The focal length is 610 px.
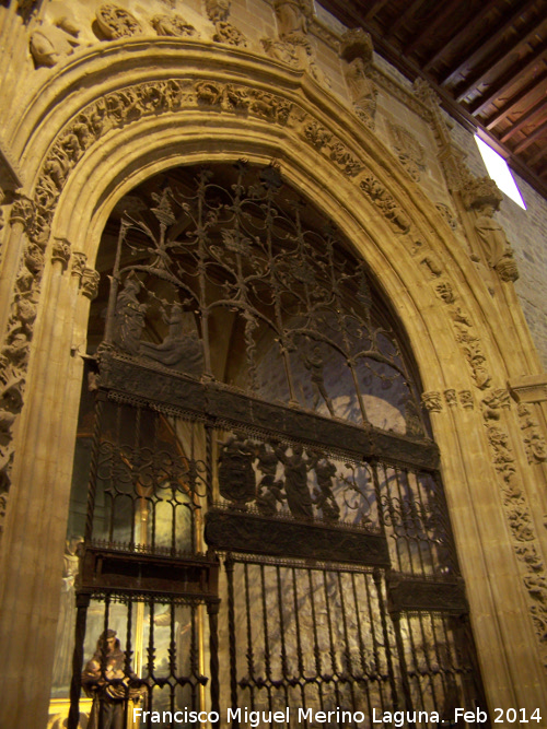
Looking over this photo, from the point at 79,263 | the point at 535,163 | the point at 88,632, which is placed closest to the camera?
the point at 79,263

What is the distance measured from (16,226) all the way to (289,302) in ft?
19.1

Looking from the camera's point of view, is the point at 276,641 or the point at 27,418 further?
the point at 276,641

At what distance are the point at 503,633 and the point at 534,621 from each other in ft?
0.93

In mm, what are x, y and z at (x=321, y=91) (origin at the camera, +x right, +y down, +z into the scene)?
(518, -2976, 6648)

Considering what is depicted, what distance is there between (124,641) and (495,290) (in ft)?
24.9

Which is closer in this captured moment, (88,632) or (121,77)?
(121,77)

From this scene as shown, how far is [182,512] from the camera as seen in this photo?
32.6ft

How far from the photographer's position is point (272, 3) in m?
7.09

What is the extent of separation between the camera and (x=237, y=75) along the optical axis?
6.04 meters

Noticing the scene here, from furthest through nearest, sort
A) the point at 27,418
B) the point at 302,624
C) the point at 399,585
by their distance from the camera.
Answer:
the point at 302,624, the point at 399,585, the point at 27,418

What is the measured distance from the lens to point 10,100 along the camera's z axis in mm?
3734

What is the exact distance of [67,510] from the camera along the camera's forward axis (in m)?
3.35

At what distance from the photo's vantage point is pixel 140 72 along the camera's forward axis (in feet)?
17.0

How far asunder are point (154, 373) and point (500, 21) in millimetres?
8113

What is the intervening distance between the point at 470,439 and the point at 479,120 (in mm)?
6969

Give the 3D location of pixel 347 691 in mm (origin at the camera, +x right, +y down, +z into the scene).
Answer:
(803, 3557, 6645)

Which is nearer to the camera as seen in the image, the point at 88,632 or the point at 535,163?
the point at 88,632

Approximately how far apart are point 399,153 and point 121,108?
11.5 ft

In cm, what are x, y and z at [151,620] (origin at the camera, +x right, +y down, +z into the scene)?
(-66, 138, 329)

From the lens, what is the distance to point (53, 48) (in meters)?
4.30

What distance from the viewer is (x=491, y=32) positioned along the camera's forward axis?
29.8 ft

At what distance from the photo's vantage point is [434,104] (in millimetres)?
8414
